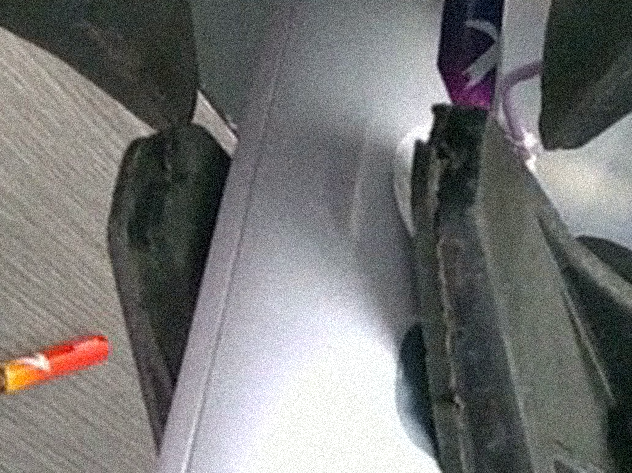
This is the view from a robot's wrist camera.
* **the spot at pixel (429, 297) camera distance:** 8.1 centimeters.
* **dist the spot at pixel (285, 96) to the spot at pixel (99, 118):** 26.2 centimeters.
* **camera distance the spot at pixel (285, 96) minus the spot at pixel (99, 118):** -25.0 centimeters.
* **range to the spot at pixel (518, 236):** 8.7 centimeters.
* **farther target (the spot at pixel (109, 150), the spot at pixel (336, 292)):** The spot at pixel (109, 150).
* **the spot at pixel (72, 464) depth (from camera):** 35.9 centimeters.
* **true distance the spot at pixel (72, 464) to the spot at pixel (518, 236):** 30.5 centimeters.
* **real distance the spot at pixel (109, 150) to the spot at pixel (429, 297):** 28.5 centimeters.
